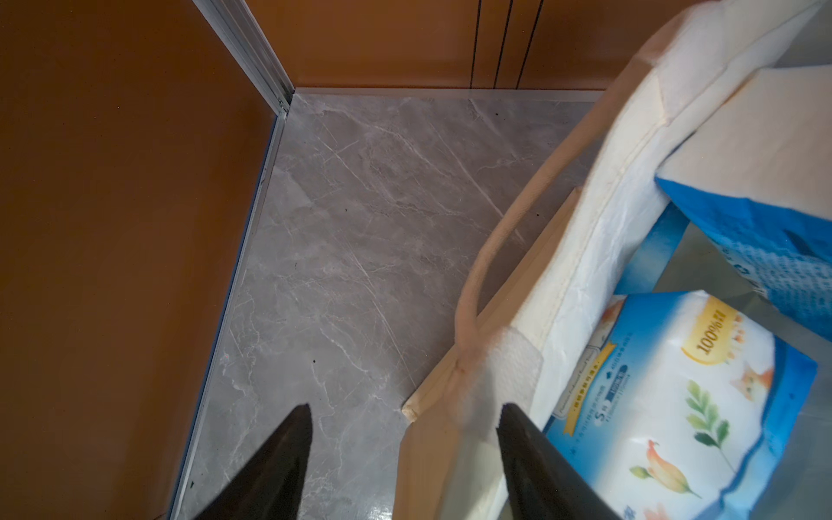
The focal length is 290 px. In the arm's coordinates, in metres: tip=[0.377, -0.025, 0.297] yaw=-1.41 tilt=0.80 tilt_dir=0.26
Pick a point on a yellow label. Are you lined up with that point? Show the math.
Yellow label: at (706, 347)
Going straight down, the gripper lands at: (432, 375)
Gap right in the image ≈ 0.133 m
Gap up in the image ≈ 0.022 m
Image right, in the arm's axes = (cos(yaw), sin(yaw)) = (cos(-1.41), sin(-1.41)) = (0.160, -0.987)
Image up, in the arm's axes = (-sin(yaw), cos(yaw)) = (0.987, 0.160)
Move = gap right · image right + gap up · image up = 0.133 · (0.160, -0.987) + 0.022 · (0.987, 0.160) = (0.043, -0.128) m
New position = tip + move = (0.377, -0.025) + (0.043, -0.128) = (0.420, -0.153) m
Distance to move = √(0.043² + (-0.128)²) = 0.135 m
Lined up (within 0.02 m)? 0.135 ≥ 0.02, so no
